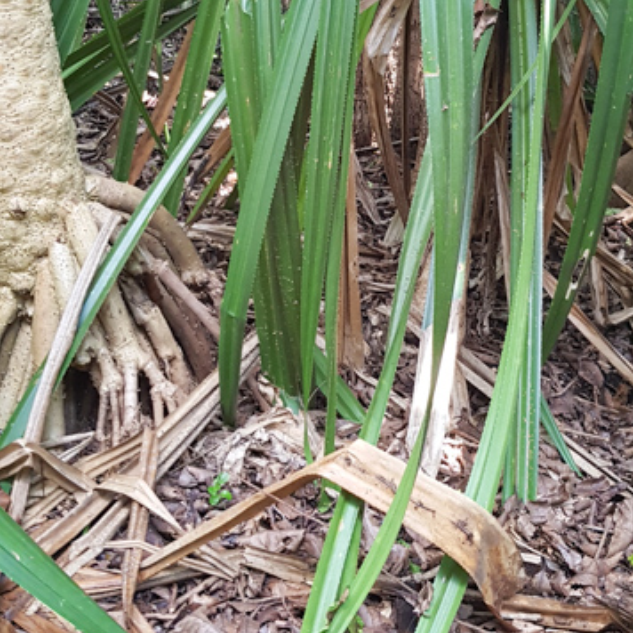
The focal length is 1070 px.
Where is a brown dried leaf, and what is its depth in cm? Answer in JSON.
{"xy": [376, 491], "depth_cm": 110.6}
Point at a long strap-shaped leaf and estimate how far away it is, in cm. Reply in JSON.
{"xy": [532, 168], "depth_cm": 108.7}
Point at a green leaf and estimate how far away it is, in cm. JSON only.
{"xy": [59, 587], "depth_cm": 83.7}
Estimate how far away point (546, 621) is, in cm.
116.6
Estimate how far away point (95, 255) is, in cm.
133.5
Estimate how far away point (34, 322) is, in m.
1.363
